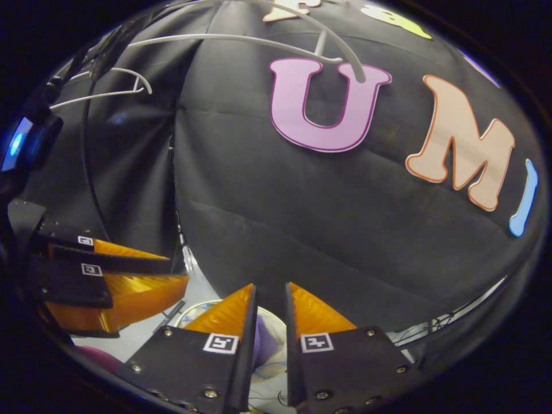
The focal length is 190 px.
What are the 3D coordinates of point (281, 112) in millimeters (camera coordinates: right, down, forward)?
(15, -279, 420)

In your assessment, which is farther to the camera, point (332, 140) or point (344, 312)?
point (344, 312)

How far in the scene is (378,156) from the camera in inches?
14.64

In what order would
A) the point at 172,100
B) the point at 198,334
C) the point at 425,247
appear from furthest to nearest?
the point at 172,100, the point at 425,247, the point at 198,334

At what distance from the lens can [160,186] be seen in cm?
60.4

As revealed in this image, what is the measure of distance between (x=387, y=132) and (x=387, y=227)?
10.79 inches

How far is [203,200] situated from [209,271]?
41.9cm

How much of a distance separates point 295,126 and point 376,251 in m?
0.44

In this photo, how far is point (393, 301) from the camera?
1.579 ft

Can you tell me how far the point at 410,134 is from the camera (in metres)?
0.30

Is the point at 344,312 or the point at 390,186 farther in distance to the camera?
the point at 344,312

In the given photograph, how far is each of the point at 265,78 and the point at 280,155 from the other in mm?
260

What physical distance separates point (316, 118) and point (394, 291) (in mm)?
650

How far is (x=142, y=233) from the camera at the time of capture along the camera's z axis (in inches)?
23.08

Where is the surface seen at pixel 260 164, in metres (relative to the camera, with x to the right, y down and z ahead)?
(-0.044, -0.134, 0.500)

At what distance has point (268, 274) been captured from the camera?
25.81 inches

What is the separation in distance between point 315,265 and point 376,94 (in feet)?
1.92

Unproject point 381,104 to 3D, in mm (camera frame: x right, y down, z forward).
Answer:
(244, -270, 310)

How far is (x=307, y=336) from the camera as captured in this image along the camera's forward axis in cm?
6.2

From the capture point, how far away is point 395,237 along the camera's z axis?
420 mm

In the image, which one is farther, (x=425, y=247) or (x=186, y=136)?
(x=186, y=136)

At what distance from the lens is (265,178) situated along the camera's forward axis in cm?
51.2

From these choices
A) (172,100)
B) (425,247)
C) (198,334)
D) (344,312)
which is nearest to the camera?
(198,334)
